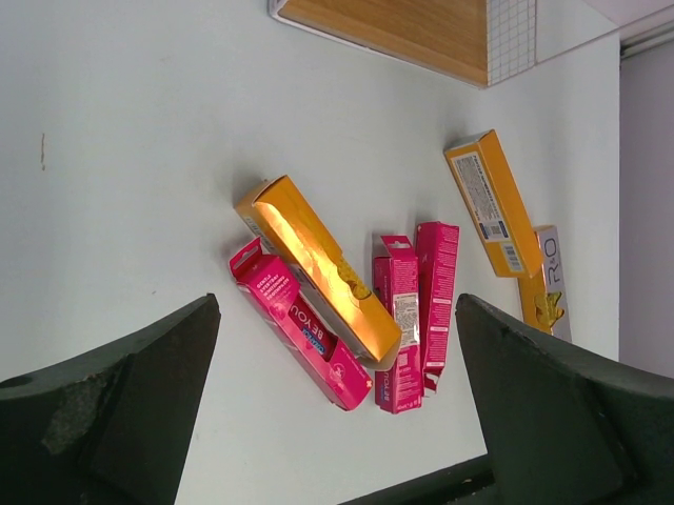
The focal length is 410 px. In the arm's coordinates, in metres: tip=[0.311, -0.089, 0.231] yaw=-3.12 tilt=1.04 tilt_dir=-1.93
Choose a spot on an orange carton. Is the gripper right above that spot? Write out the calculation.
Orange carton: pixel (275, 209)
Going straight down, the gripper lands at: (195, 289)
Error right in the image ≈ 0.049 m
Error up in the image ≈ 0.063 m
Image right, in the arm's axes = (cos(yaw), sin(yaw)) = (cos(-3.12), sin(-3.12)) = (-1.000, -0.022)
Image up, in the arm's axes = (-sin(yaw), cos(yaw)) = (0.022, -1.000)
Move = error right × image right + error up × image up = 0.049 × (-1.000, -0.022) + 0.063 × (0.022, -1.000) = (-0.048, -0.064) m
New position = tip + move = (0.311, -0.089) + (-0.048, -0.064) = (0.263, -0.153) m
Length of the move = √((-0.048)² + (-0.064)²) = 0.080 m
Lined up (within 0.02 m)? 0.080 ≥ 0.02, so no
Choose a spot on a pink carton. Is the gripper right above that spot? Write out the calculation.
Pink carton: pixel (263, 276)
Going straight down, the gripper lands at: (195, 289)
Error right in the image ≈ 0.046 m
Error up in the image ≈ 0.011 m
Image right, in the arm's axes = (cos(yaw), sin(yaw)) = (cos(-3.12), sin(-3.12)) = (-1.000, -0.022)
Image up, in the arm's axes = (-sin(yaw), cos(yaw)) = (0.022, -1.000)
Move = error right × image right + error up × image up = 0.046 × (-1.000, -0.022) + 0.011 × (0.022, -1.000) = (-0.046, -0.012) m
New position = tip + move = (0.311, -0.089) + (-0.046, -0.012) = (0.265, -0.101) m
Length of the move = √((-0.046)² + (-0.012)²) = 0.048 m
Lined up (within 0.02 m)? 0.048 ≥ 0.02, so no
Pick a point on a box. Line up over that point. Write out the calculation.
Box: pixel (476, 158)
Going straight down, the gripper lands at: (195, 289)
Error right in the image ≈ 0.300 m
Error up in the image ≈ 0.143 m
Image right, in the arm's axes = (cos(yaw), sin(yaw)) = (cos(-3.12), sin(-3.12)) = (-1.000, -0.022)
Image up, in the arm's axes = (-sin(yaw), cos(yaw)) = (0.022, -1.000)
Move = error right × image right + error up × image up = 0.300 × (-1.000, -0.022) + 0.143 × (0.022, -1.000) = (-0.297, -0.150) m
New position = tip + move = (0.311, -0.089) + (-0.297, -0.150) = (0.014, -0.239) m
Length of the move = √((-0.297)² + (-0.150)²) = 0.333 m
Already lined up (within 0.02 m)? 0.333 ≥ 0.02, so no
